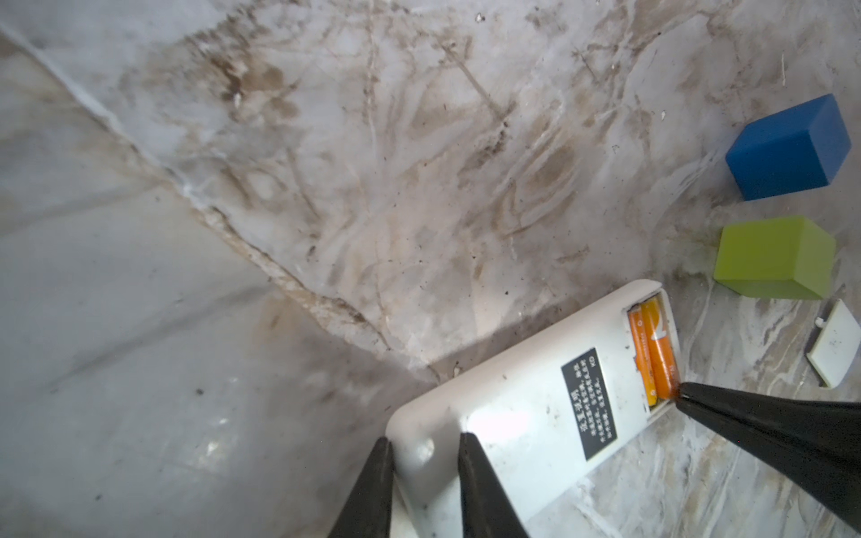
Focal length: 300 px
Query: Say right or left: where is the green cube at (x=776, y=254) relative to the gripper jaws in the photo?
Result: right
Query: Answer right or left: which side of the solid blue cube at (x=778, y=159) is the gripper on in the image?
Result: left
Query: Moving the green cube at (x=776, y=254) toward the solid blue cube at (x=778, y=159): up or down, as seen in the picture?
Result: up
